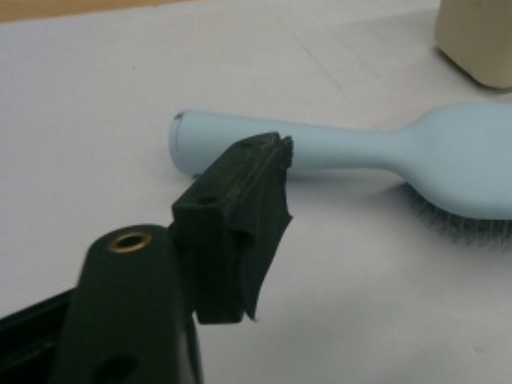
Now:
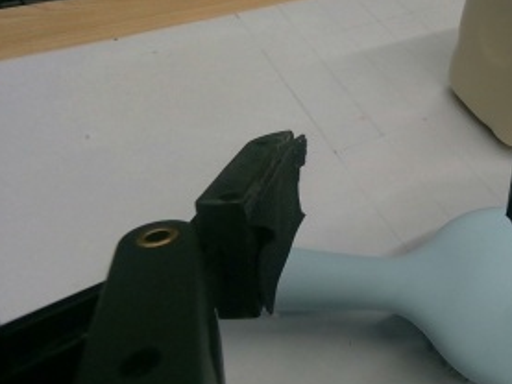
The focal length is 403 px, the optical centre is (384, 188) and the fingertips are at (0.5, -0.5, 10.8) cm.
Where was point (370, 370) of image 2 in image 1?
[367, 225]
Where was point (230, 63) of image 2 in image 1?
[250, 25]
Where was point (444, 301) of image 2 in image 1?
[423, 155]
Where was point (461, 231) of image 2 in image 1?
[439, 117]
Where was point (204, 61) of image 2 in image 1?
[228, 23]
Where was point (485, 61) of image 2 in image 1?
[461, 13]
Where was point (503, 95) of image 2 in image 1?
[477, 39]
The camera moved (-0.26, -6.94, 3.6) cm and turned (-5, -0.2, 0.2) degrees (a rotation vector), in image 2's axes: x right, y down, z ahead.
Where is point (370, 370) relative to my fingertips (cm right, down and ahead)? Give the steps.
Same point in image 1: (367, 225)
Lens distortion: small
Without the rotation = (367, 225) rotated by (5, 0.2, -0.2) degrees = (369, 190)
Parallax in y = 190 − 370 = -180 px
Pixels from centre = 190 − 188 = 2 px
Depth = (focal length × move down − pixels from centre × move ahead) ÷ parallax = (403 × (-6.94) − 2 × 3.6) ÷ (-180) = (-2796.82 − 7.2) ÷ (-180) = -2804.02 ÷ (-180) = 15.6 cm
Right of the camera = (x − centre x) × depth ÷ focal length = (370 − 384) × 15.6 ÷ 403 = -0.5 cm
Down from the camera = (y − centre y) × depth ÷ focal length = (370 − 188) × 15.6 ÷ 403 = 7.0 cm
Offset = (right, down, depth) − fingertips = (-0.5, 7.0, 15.6) − (0.5, -0.5, 10.8) = (-1.0, 7.5, 4.8) cm
Between the fingers? no
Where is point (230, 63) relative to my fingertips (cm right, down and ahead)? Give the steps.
Same point in image 1: (250, 25)
Lens distortion: small
Without the rotation = (250, 25) rotated by (5, 0.2, -0.2) degrees = (246, -17)
Parallax in y = -17 − 63 = -80 px
Pixels from centre = -17 − 188 = -205 px
Depth = (focal length × move down − pixels from centre × move ahead) ÷ parallax = (403 × (-6.94) − (-205) × 3.6) ÷ (-80) = (-2796.82 − (-738)) ÷ (-80) = -2058.82 ÷ (-80) = 25.7 cm
Right of the camera ≈ -10.0 cm
Down from the camera ≈ -8.1 cm
Offset = (right, down, depth) − fingertips = (-10.0, -8.1, 25.7) − (0.5, -0.5, 10.8) = (-10.5, -7.6, 14.9) cm
Between the fingers? no
